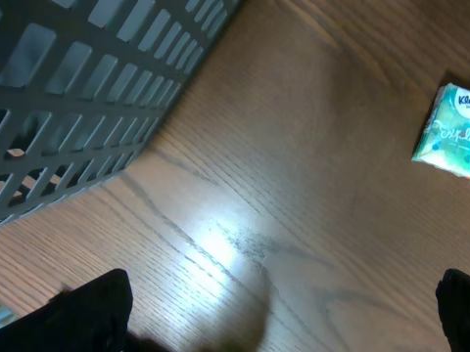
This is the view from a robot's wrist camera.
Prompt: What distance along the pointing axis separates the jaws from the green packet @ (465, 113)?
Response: approximately 0.207 m

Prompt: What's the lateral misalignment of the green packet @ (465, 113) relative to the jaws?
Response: right 0.164 m

